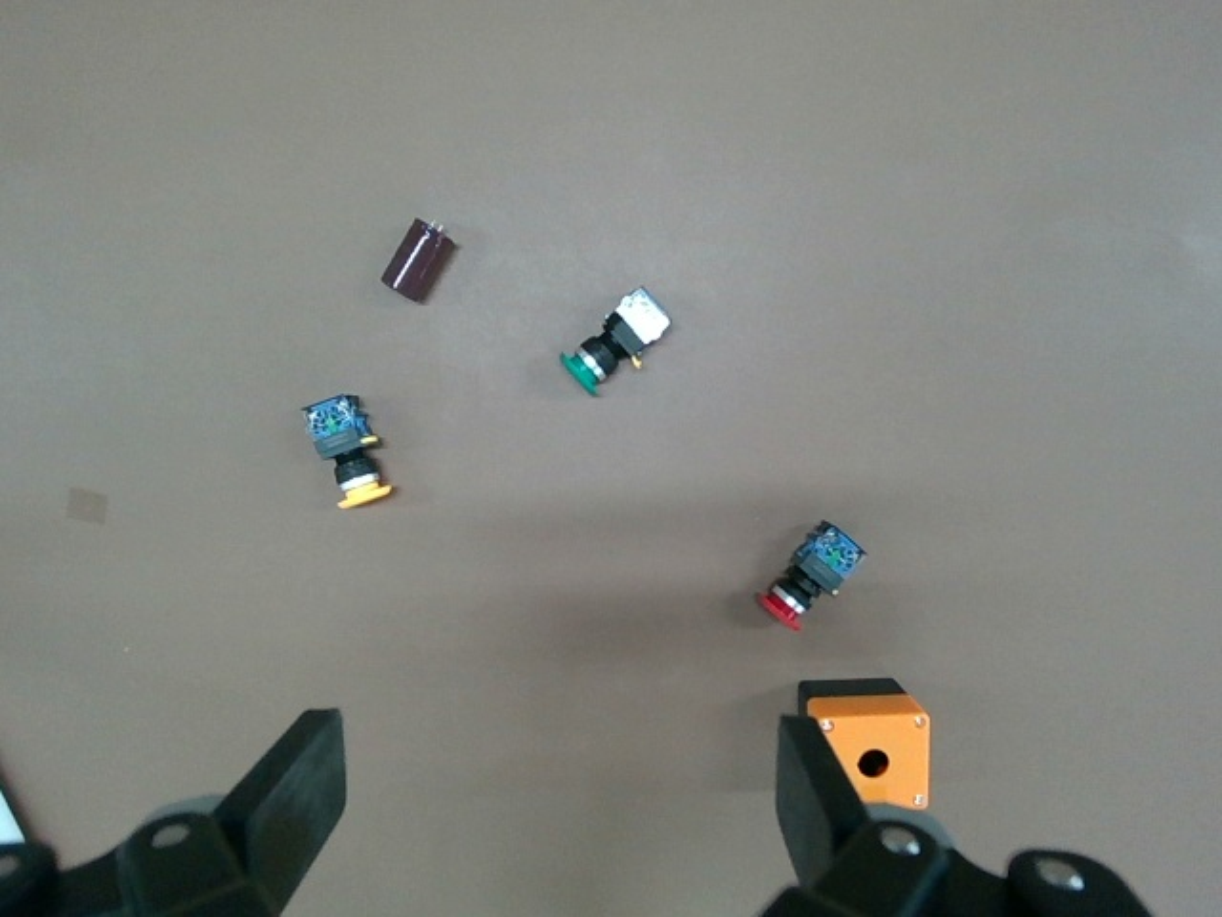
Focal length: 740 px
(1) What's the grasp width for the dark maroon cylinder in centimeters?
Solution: 3.1cm
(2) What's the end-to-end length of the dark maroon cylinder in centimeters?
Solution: 5.5cm
